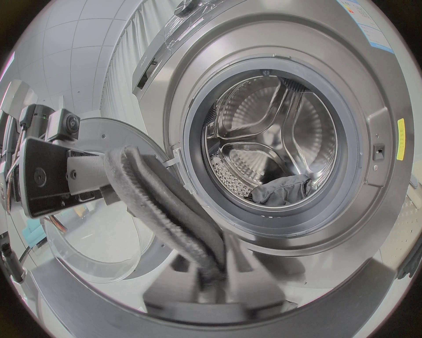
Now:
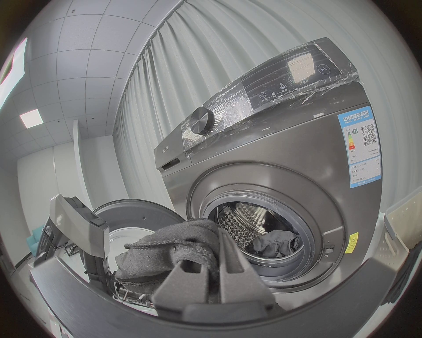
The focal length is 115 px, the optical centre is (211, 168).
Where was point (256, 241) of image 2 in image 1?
[255, 191]
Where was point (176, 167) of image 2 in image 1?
[153, 74]
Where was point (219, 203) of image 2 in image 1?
[206, 93]
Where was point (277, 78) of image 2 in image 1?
out of view
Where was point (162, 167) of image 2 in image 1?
[138, 85]
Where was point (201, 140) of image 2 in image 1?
[185, 19]
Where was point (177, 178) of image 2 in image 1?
[154, 88]
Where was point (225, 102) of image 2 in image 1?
out of view
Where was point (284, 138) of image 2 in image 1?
out of view
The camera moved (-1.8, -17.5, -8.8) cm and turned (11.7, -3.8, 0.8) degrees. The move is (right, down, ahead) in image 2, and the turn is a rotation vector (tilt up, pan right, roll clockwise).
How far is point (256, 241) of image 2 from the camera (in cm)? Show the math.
In image 1: (255, 191)
Lens distortion: too large to triangulate
Estimated depth ~ 44.9 cm
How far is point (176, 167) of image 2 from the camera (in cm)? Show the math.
In image 1: (153, 74)
Lens distortion: too large to triangulate
Estimated depth ~ 34.7 cm
